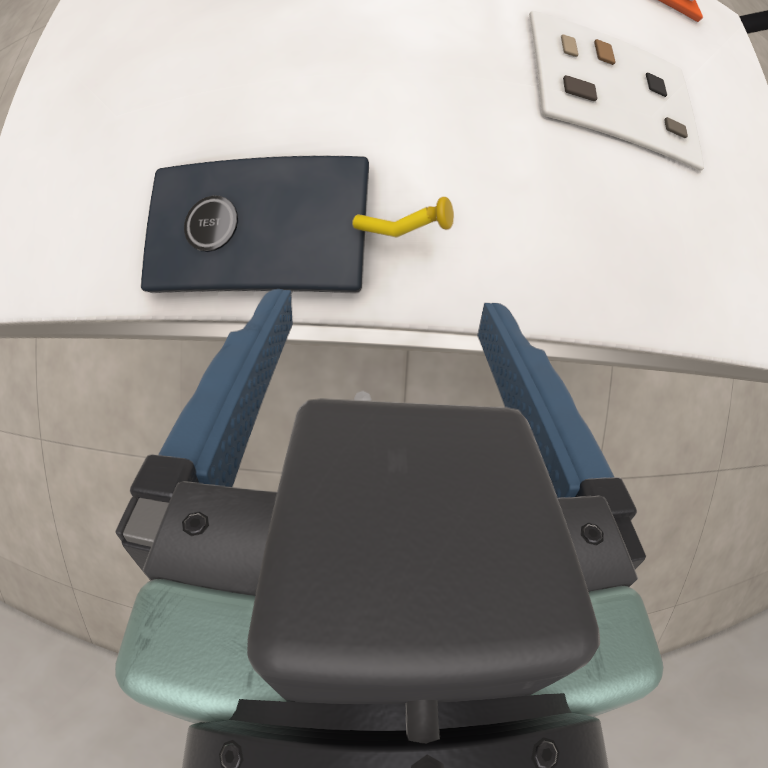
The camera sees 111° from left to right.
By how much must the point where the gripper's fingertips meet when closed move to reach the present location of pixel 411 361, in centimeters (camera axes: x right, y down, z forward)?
(6.8, -2.6, 82.5)

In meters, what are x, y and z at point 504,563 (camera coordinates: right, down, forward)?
(0.011, 0.017, 0.033)

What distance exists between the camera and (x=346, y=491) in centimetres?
3.9

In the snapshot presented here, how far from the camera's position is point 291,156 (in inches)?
9.19

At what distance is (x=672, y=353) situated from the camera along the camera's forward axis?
275 millimetres

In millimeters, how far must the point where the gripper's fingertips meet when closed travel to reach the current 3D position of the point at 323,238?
105

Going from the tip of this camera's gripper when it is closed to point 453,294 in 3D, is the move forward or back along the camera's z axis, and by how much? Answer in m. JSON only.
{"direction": "forward", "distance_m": 0.099}

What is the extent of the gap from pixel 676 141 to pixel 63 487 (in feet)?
5.41

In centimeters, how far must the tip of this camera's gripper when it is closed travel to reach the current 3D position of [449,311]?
11.0

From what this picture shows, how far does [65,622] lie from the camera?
3.493ft

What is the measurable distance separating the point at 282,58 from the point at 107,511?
1304 mm

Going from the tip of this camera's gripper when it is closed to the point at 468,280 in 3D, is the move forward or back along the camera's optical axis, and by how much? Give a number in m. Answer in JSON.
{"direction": "forward", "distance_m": 0.098}

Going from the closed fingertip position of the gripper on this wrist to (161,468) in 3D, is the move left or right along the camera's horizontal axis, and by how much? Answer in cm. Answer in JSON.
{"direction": "left", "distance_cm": 4.9}

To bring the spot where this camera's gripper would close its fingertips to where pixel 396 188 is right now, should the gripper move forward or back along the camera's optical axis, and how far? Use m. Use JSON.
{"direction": "forward", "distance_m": 0.089}

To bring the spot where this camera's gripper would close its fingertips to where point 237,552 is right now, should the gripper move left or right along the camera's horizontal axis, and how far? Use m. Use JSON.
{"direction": "left", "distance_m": 0.024}

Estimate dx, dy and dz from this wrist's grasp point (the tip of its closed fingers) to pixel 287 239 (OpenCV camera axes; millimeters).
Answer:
(-64, -63, 73)

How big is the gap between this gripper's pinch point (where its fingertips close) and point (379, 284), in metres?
0.10

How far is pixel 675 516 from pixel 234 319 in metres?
1.49

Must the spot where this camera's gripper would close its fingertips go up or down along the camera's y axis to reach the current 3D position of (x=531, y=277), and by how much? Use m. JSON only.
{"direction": "up", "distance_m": 0.046}

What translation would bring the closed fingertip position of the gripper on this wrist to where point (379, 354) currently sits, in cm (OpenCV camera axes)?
(-1.3, -4.3, 82.0)
